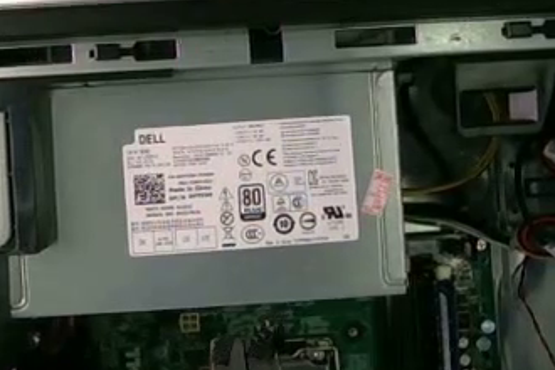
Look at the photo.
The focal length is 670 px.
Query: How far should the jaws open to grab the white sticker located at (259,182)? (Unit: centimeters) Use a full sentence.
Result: A grasp on the white sticker located at (259,182) requires a jaw opening of about 4.2 cm.
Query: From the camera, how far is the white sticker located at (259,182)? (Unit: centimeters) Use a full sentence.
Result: The white sticker located at (259,182) has a depth from the camera of 22.4 cm.
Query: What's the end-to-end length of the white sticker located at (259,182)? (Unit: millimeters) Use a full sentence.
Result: Judging from the image, the white sticker located at (259,182) is about 77 mm long.
